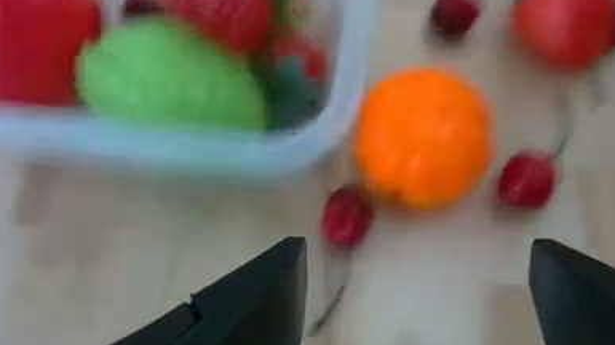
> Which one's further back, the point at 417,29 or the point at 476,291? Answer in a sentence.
Ranking the point at 417,29 and the point at 476,291 by depth, the farther comes out as the point at 417,29.
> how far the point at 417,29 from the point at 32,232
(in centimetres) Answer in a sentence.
Measured point to point, the point at 417,29 and the point at 32,232 are 17.9 cm apart.
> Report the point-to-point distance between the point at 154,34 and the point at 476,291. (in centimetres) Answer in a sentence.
Going straight from the point at 154,34 to the point at 476,291 covers 14.8 cm.
